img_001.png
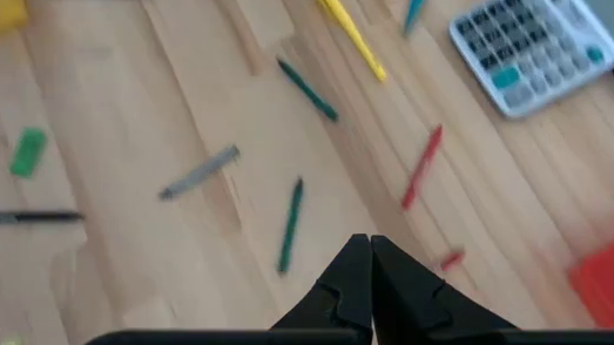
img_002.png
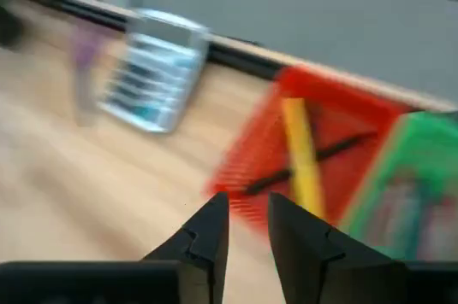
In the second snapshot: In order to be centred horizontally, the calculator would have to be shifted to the right.
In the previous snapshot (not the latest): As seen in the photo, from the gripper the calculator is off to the right.
